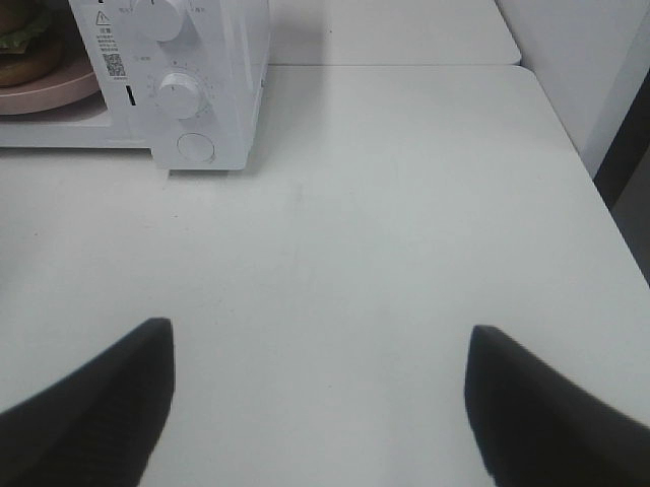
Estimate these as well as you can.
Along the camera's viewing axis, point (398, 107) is 617 millimetres out.
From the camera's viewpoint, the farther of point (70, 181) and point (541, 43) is point (541, 43).
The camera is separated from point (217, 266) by 451 millimetres.
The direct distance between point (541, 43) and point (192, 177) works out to 470 millimetres.
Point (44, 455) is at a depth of 64 millimetres.
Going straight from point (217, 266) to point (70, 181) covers 202 millimetres.
